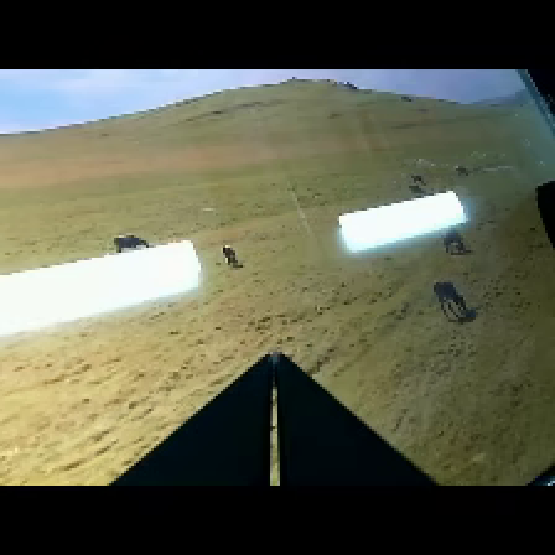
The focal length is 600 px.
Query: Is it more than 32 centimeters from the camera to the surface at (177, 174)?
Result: Yes
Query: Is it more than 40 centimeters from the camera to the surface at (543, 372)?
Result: Yes
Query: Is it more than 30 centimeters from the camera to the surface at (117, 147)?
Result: Yes
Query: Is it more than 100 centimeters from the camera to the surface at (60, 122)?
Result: No
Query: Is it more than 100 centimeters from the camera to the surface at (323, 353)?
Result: No
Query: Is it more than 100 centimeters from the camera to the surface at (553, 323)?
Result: No
